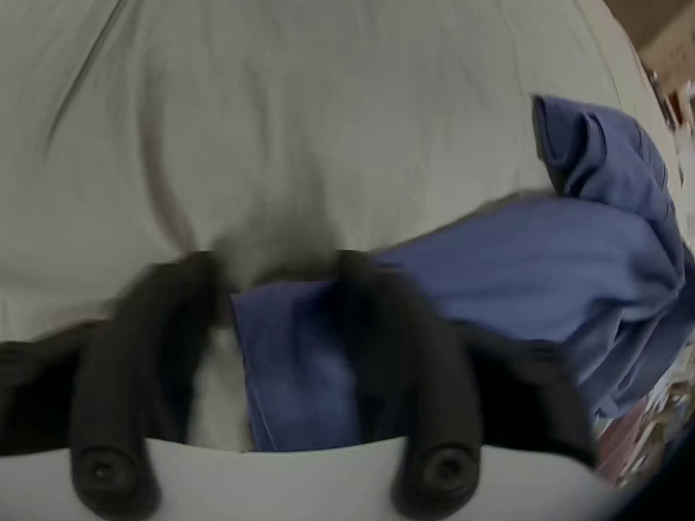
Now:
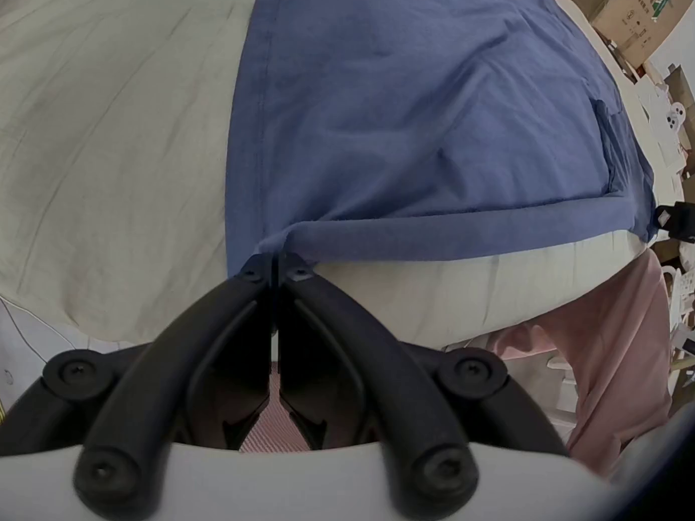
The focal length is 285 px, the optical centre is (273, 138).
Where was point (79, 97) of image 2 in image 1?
out of view
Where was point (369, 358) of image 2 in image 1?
on the gripper
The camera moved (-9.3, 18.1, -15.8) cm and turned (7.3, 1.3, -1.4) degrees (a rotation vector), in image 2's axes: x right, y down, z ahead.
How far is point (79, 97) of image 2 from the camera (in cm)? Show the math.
Match in image 1: out of view, so can't triangulate
Depth ≈ 16.7 cm
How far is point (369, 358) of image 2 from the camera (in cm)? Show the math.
Match in image 1: it moves with the camera, so can't triangulate
Depth ≈ 5.0 cm
